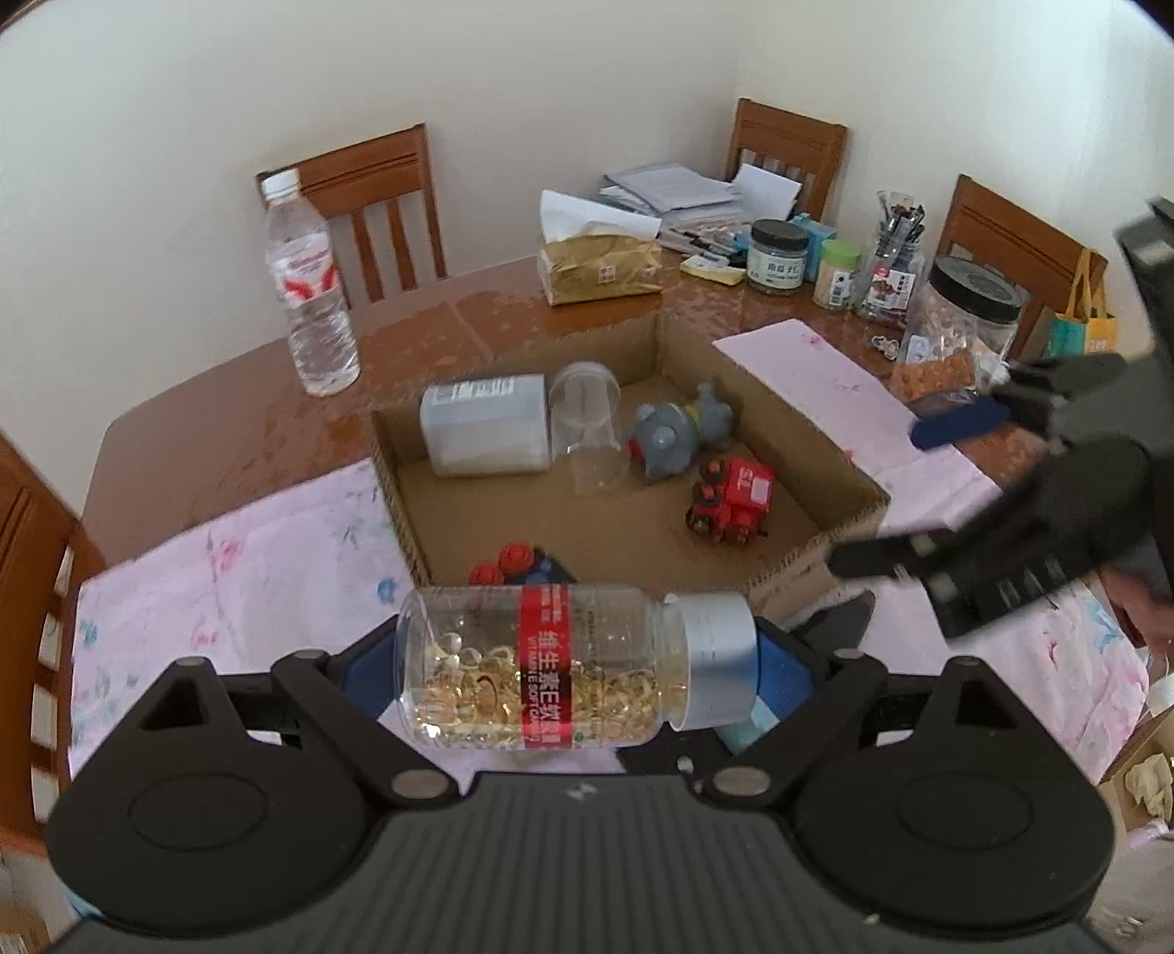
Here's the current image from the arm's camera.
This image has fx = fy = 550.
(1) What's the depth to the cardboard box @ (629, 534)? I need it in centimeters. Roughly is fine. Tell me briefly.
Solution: Looking through the camera, the cardboard box @ (629, 534) is about 35 centimeters away.
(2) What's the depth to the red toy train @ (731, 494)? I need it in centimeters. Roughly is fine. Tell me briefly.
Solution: Looking through the camera, the red toy train @ (731, 494) is about 32 centimeters away.
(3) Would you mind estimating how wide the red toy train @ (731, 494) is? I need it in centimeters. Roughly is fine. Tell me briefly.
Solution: For the red toy train @ (731, 494), the width is 5 centimeters.
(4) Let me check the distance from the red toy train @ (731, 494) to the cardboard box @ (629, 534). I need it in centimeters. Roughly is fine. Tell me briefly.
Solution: The straight-line distance between the red toy train @ (731, 494) and the cardboard box @ (629, 534) is 7 centimeters.
